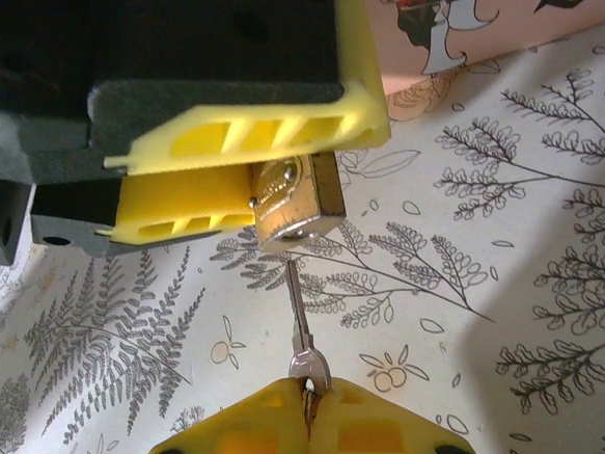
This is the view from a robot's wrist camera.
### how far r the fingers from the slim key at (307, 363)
Estimated at 1.1 centimetres.

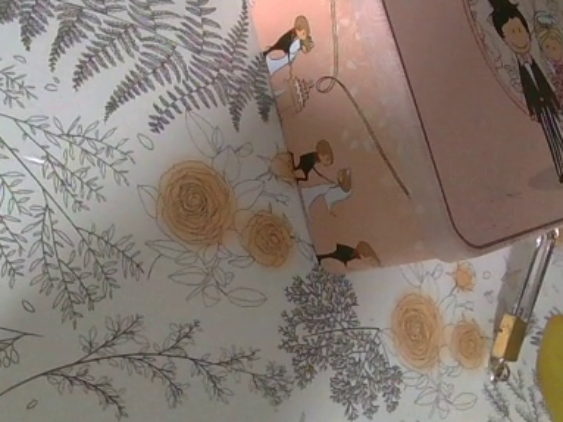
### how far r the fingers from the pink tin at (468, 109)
Estimated at 19.0 centimetres.

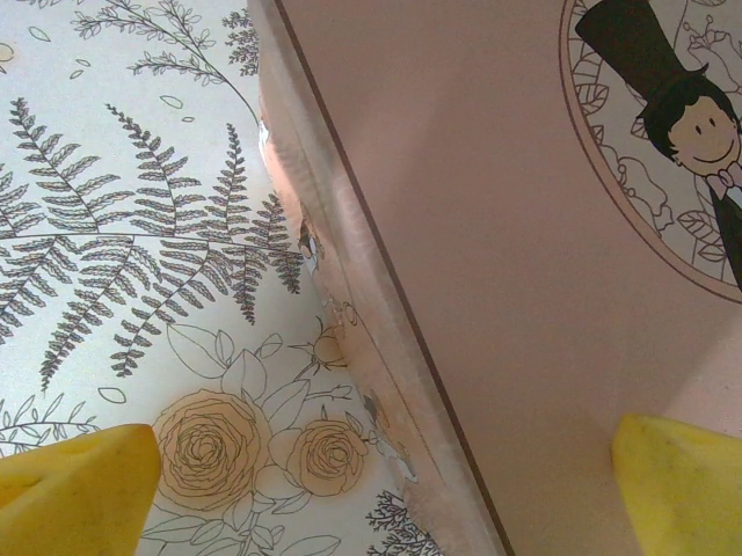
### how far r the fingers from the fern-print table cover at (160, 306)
Estimated at 10.3 centimetres.

